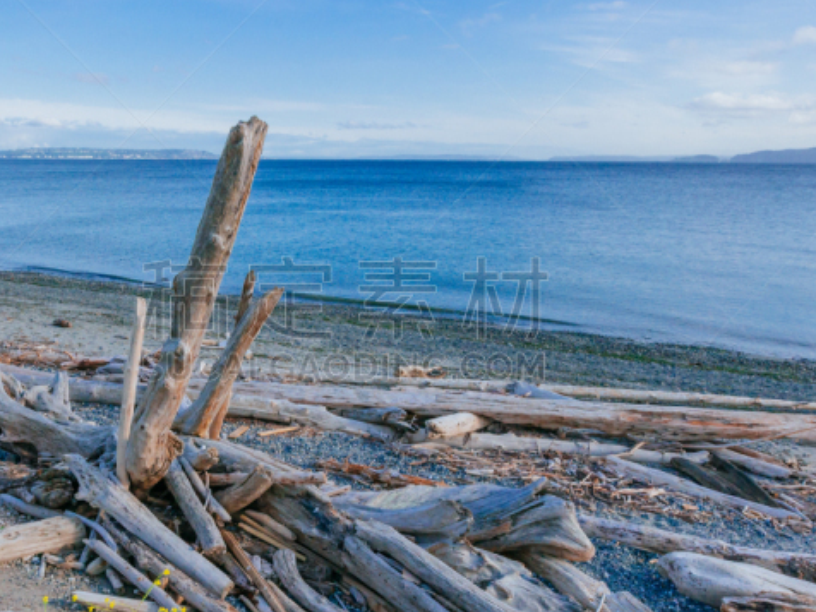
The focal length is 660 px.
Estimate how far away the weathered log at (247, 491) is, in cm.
439.5
